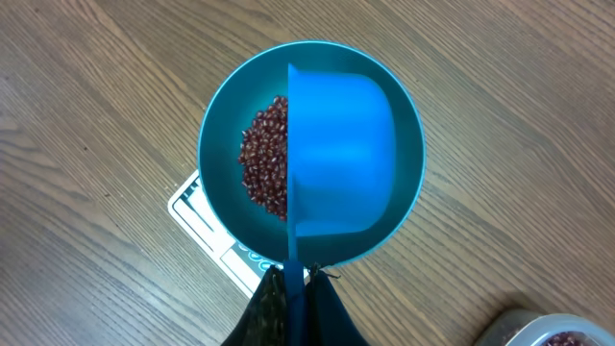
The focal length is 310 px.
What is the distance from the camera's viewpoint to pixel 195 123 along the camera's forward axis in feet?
1.11

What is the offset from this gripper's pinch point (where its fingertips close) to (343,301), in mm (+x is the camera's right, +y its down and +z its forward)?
(40, 100, 228)

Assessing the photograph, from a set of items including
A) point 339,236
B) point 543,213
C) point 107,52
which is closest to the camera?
point 339,236

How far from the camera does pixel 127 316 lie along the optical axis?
1.094 feet

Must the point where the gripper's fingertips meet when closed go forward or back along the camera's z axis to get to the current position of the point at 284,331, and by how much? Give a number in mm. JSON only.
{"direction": "back", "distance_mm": 35}

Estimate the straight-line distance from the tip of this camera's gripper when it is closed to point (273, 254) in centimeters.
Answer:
14.2

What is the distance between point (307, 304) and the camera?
0.07 metres

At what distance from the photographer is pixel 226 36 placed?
0.34 meters

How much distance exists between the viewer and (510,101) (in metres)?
0.32

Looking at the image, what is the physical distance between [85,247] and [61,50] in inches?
8.77

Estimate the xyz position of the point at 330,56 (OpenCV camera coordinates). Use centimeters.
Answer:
(2.0, -8.9, 24.1)

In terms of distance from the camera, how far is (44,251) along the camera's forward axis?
1.117ft

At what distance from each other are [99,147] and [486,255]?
0.43 m

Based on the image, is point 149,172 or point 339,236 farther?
point 149,172

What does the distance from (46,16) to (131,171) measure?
0.670 ft

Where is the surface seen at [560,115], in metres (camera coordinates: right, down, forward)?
(0.264, -0.058, 0.318)

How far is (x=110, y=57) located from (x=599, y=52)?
0.52 meters

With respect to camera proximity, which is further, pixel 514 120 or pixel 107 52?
pixel 107 52

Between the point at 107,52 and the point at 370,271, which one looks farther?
the point at 107,52

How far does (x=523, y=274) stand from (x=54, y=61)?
1.824 ft

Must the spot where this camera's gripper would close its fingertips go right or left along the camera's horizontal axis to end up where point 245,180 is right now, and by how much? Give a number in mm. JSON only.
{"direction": "left", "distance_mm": 51}

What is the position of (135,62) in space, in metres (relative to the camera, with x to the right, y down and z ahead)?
(-0.188, -0.121, 0.344)

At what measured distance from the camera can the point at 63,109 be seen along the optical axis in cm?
34.6

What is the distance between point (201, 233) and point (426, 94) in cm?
27.4

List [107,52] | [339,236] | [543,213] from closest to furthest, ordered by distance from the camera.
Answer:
[339,236] → [543,213] → [107,52]

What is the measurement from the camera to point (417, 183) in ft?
0.73

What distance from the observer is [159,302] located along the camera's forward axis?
33.2 centimetres
